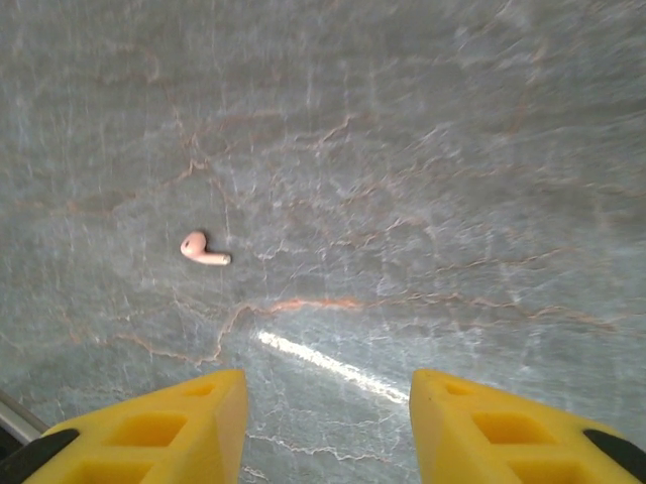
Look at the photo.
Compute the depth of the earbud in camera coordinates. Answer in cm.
24.0 centimetres
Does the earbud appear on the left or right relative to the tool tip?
Left
